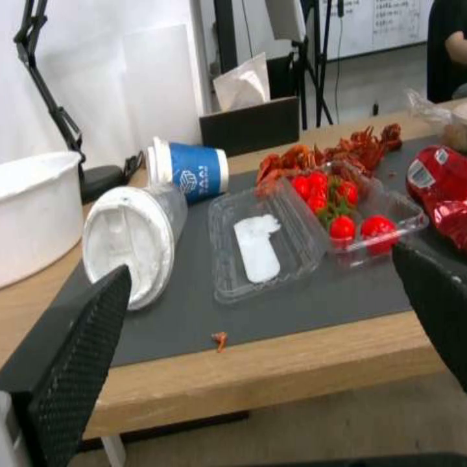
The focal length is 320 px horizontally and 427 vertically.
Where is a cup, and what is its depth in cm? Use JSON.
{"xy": [135, 224], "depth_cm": 28.9}
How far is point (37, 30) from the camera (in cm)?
62.3
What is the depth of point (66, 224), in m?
0.44
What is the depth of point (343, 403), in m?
1.12
